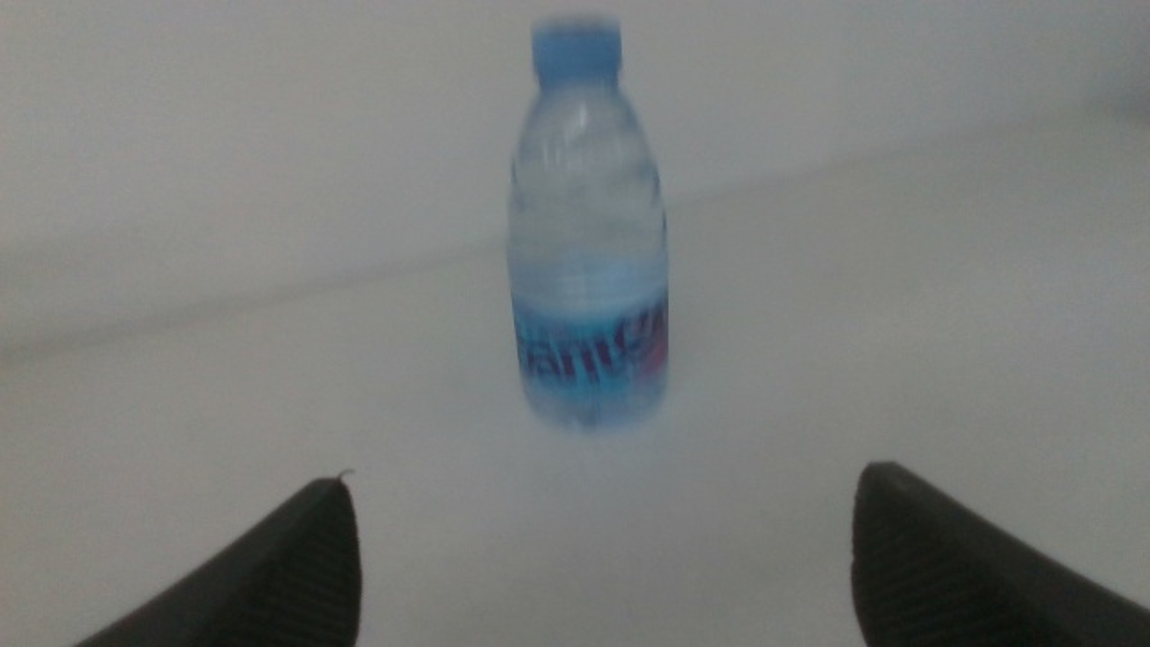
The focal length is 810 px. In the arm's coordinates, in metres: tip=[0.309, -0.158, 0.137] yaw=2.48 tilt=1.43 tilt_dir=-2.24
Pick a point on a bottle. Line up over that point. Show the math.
Bottle: at (592, 270)
Spot straight below the gripper: below the picture
Error right in the picture: about 0.002 m
Error up in the picture: about 0.175 m
Picture right, in the arm's axes = (cos(yaw), sin(yaw)) = (cos(2.48), sin(2.48)) = (-0.789, 0.614)
Picture up, in the arm's axes = (-sin(yaw), cos(yaw)) = (-0.614, -0.789)
Move = error right * picture right + error up * picture up = 0.002 * (-0.789, 0.614) + 0.175 * (-0.614, -0.789) = (-0.109, -0.137) m
New position = tip + move = (0.309, -0.158) + (-0.109, -0.137) = (0.200, -0.295) m
Distance to move = sqrt((-0.109)^2 + (-0.137)^2) = 0.175 m
Already lined up (within 0.02 m)? 0.175 >= 0.02, so no
